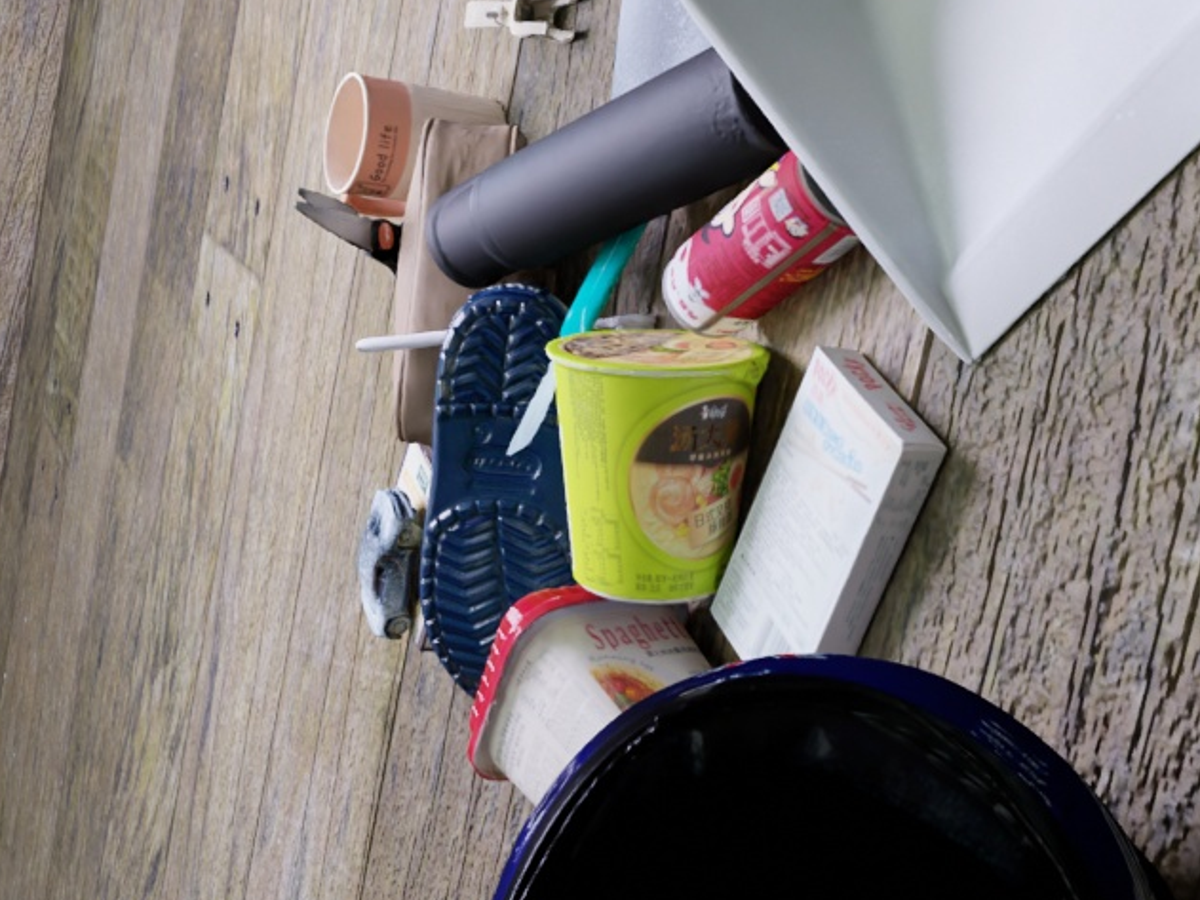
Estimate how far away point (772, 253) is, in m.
0.817
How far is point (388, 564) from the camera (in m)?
1.137
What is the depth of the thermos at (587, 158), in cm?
92.8
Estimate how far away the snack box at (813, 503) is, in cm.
80.7
